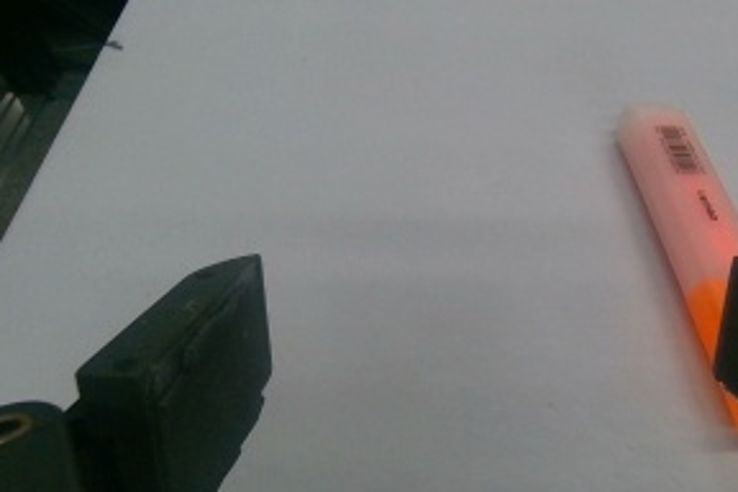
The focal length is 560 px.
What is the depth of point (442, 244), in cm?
17.5
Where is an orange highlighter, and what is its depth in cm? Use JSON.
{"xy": [690, 206], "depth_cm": 17.0}
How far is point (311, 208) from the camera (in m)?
0.180
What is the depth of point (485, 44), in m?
0.241
